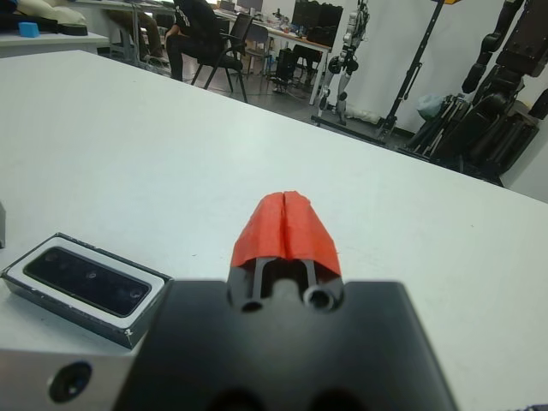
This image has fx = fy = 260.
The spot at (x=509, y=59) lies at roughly 140.2 centimeters from the camera.
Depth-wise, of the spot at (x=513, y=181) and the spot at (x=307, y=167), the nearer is the spot at (x=307, y=167).
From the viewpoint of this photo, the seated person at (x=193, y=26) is 259.0 centimeters away.
